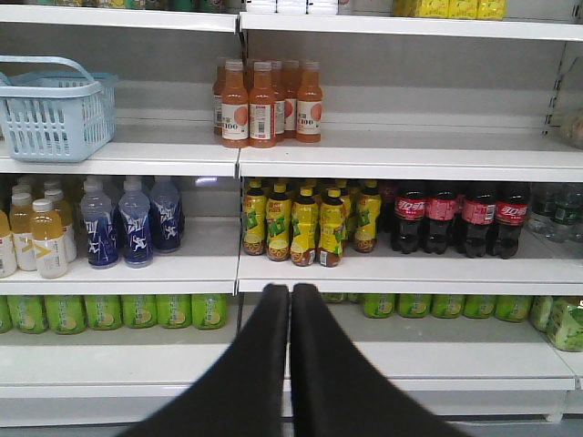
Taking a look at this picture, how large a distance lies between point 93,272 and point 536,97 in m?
1.281

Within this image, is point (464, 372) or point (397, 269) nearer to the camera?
point (464, 372)

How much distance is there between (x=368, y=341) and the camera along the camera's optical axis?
1258 mm

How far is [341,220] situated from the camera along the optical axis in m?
1.107

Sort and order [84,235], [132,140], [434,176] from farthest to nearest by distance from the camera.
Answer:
[84,235]
[132,140]
[434,176]

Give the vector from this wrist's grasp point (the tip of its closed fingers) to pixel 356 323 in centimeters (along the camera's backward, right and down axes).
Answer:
(-121.0, 19.9, 32.5)

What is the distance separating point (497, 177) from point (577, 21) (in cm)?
55.7

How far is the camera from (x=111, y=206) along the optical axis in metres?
1.089

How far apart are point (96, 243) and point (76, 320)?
30.7 centimetres

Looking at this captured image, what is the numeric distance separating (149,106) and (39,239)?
459mm

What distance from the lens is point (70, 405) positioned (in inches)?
44.69

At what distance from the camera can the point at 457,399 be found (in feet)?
3.382

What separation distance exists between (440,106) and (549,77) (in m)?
0.309

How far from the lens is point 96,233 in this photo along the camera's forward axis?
108.2 cm

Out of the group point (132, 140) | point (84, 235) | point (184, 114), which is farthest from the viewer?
point (184, 114)

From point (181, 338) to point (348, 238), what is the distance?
0.540 meters

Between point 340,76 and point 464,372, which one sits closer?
point 464,372

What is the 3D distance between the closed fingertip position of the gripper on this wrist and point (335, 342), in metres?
0.035

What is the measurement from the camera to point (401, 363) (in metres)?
1.189

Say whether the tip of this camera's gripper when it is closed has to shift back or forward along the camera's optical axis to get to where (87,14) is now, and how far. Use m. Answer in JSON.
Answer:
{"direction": "forward", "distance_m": 0.722}

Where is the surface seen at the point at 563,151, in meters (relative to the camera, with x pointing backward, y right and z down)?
(-1.145, 0.691, -0.130)

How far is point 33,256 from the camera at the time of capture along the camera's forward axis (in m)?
1.069

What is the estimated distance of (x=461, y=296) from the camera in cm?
132.7

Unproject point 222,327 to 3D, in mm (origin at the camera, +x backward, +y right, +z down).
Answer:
(-1315, -193, 361)

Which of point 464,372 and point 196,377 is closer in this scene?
point 464,372

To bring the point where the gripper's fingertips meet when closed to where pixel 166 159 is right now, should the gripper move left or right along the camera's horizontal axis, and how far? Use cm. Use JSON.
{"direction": "left", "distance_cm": 26.3}

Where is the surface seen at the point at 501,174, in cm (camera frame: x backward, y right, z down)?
(-100.8, 47.2, -6.4)
